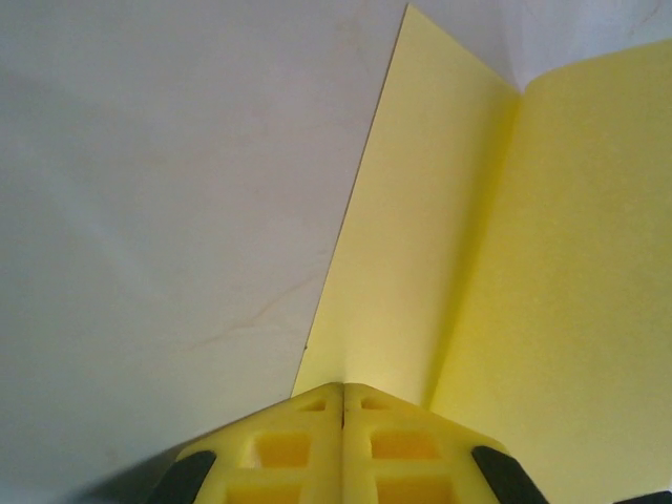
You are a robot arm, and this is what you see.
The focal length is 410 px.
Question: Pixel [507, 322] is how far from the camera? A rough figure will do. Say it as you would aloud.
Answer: ten centimetres

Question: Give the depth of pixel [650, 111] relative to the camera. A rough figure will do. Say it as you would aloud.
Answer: eight centimetres

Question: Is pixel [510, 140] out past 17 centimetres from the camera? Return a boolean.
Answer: false

